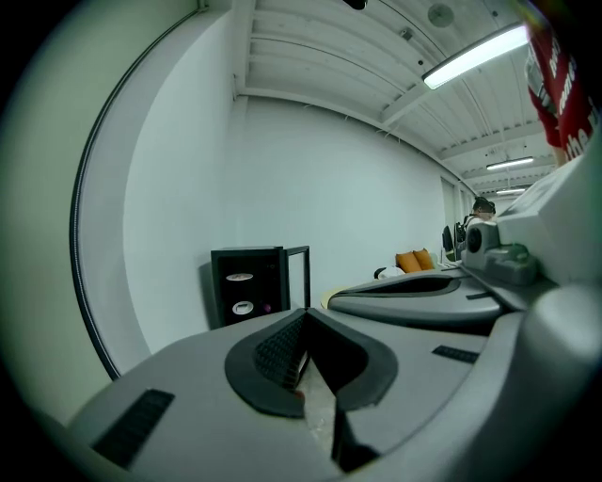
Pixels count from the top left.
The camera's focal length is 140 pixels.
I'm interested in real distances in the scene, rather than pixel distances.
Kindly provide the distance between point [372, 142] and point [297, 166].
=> 1.23 m
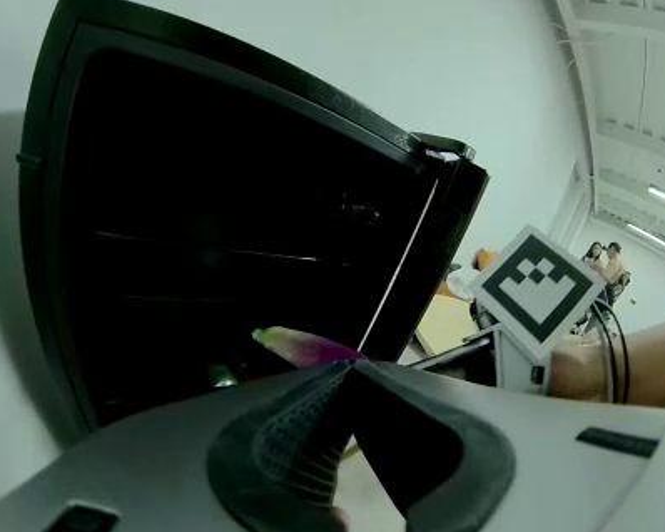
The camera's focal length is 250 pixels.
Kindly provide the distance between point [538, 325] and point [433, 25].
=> 1.14 m
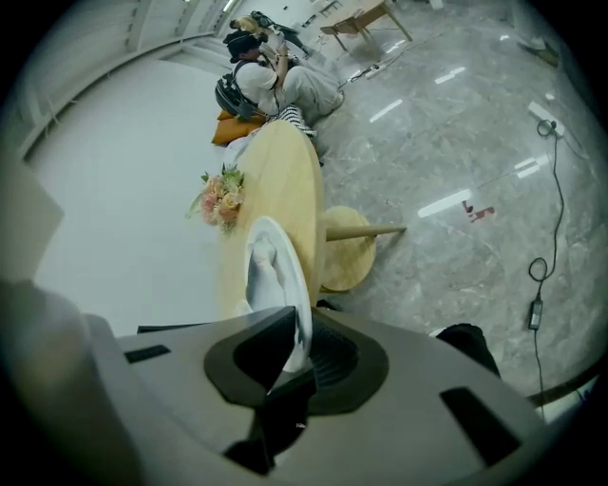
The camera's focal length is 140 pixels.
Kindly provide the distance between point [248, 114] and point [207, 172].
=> 0.62 m
